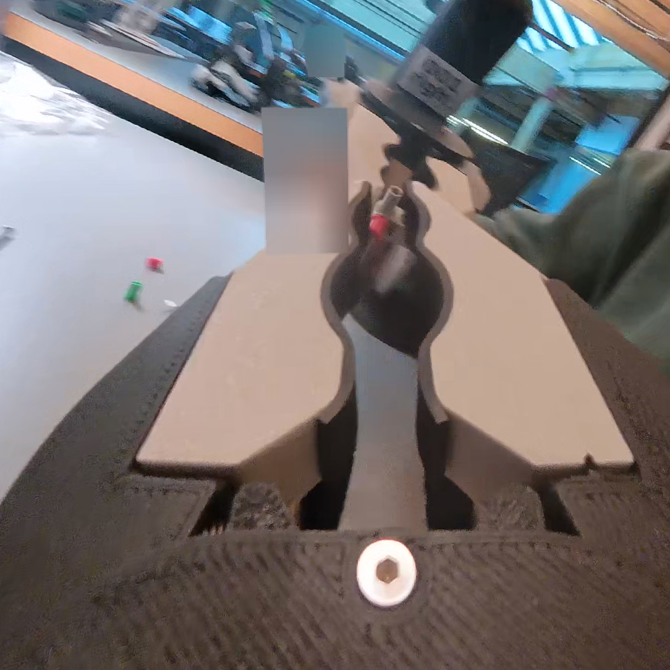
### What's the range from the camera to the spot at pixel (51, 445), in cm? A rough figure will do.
about 7 centimetres

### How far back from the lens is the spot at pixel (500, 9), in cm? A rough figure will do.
about 22 centimetres

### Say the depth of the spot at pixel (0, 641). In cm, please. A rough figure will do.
about 6 centimetres

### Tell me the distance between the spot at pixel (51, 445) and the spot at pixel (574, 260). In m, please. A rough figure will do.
about 0.44 metres

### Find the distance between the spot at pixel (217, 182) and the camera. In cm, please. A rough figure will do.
about 62 centimetres

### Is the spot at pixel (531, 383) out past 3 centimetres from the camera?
yes

